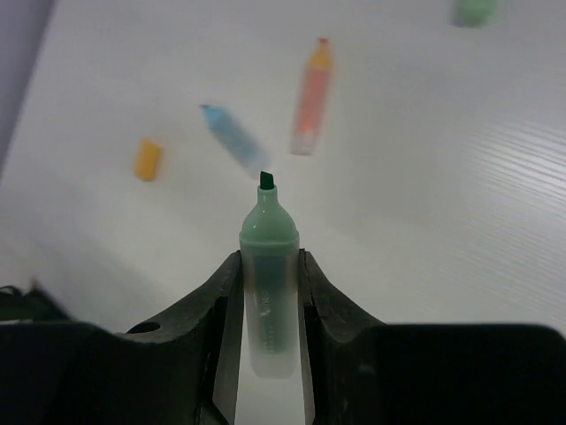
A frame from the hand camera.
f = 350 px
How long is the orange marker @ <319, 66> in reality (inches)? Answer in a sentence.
The maximum extent of the orange marker @ <319, 66> is roughly 4.1in.
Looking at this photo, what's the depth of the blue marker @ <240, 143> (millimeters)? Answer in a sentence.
Measured from the camera, the blue marker @ <240, 143> is 336mm away.
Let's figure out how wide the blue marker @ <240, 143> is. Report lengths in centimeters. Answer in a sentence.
Edge to edge, the blue marker @ <240, 143> spans 2.6cm.
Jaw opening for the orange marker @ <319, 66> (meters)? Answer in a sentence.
The estimated width of the orange marker @ <319, 66> is 0.023m.
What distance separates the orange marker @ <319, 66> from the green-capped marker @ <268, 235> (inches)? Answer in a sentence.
distance from the orange marker @ <319, 66> to the green-capped marker @ <268, 235> is roughly 8.9in
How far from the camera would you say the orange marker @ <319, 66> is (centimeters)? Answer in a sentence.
From the lens, the orange marker @ <319, 66> is about 30.9cm away.
